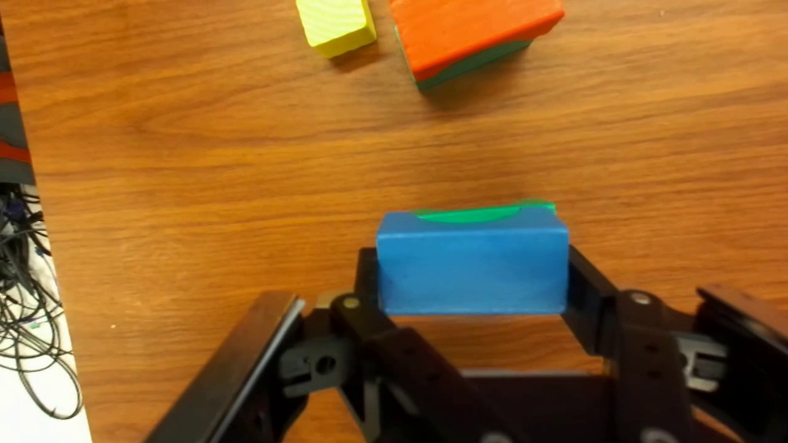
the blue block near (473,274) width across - 3.9 cm
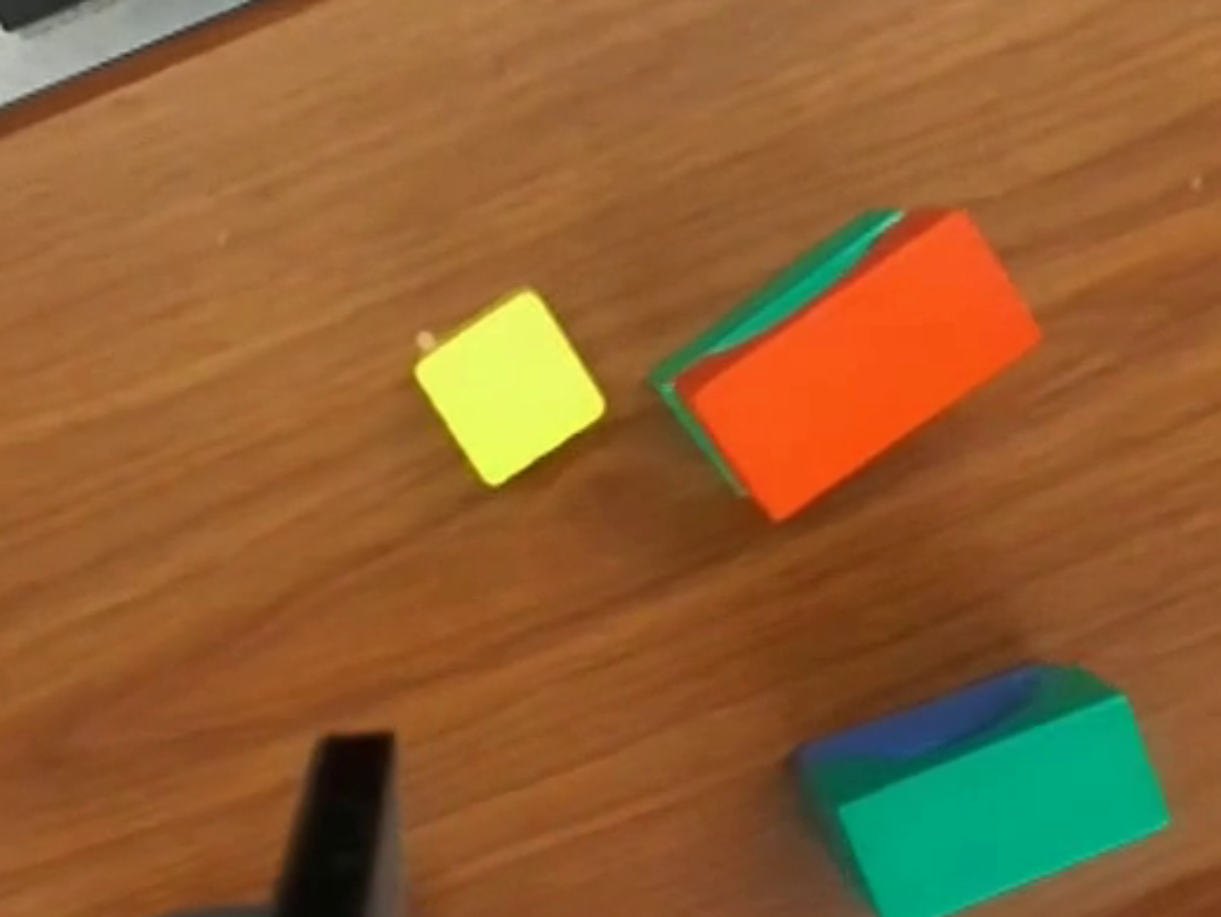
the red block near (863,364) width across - 3.1 cm
